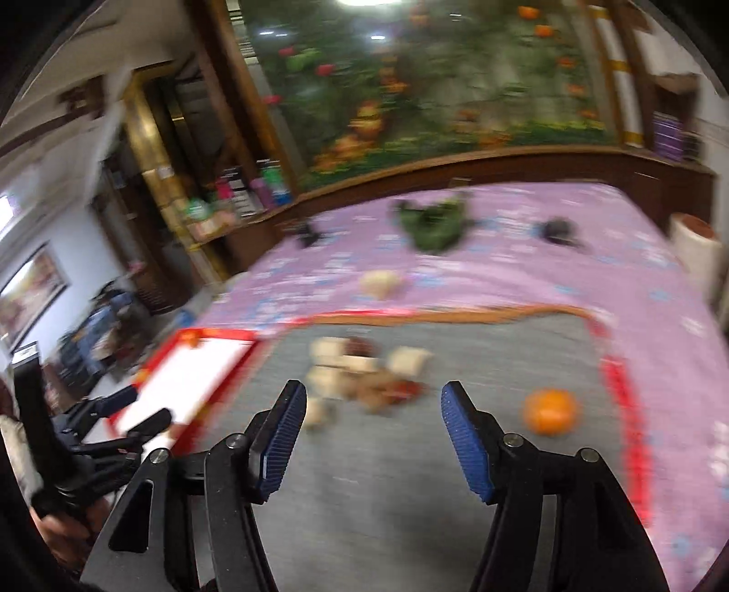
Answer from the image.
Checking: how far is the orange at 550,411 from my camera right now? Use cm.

15.1 cm.

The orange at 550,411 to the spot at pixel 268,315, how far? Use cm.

42.2 cm.

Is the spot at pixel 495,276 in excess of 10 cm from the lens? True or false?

True.

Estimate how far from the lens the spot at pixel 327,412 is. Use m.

0.248 m.

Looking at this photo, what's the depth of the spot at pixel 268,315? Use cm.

44.9 cm.

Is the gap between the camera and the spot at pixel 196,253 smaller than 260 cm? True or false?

True.

